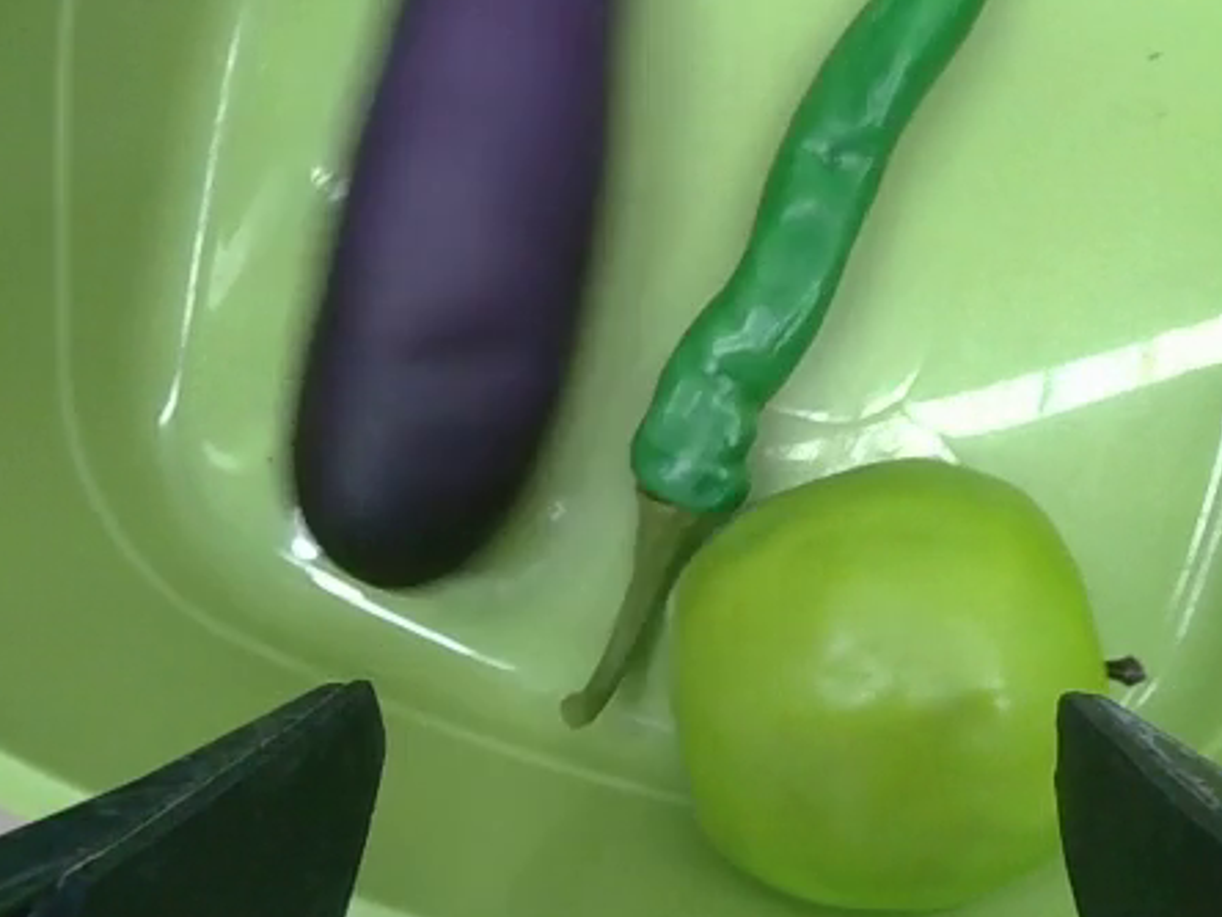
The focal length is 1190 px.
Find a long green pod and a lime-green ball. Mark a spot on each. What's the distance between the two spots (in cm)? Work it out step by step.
Long green pod: at (829, 183), depth ≈ 22.6 cm
Lime-green ball: at (879, 678), depth ≈ 17.7 cm
Offset across the image ≈ 8.8 cm
Depth offset = 22.6 - 17.7 = 4.9 cm
Total distance = √(offset across the image² + depth offset²) = √(8.8² + 4.9²) = 10.1 cm
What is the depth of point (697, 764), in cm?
18.6
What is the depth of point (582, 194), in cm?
21.2
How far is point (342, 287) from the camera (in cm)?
20.1
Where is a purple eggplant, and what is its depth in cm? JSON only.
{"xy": [458, 238], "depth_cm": 20.0}
